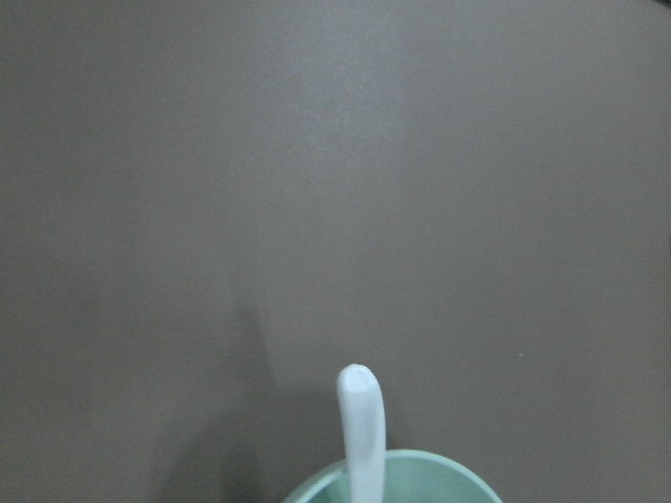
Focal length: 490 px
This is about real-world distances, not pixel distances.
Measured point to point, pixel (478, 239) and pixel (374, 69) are 13 centimetres apart.
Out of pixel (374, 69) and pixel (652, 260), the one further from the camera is pixel (652, 260).
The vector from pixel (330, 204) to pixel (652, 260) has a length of 27 centimetres.
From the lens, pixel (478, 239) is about 31 centimetres away.
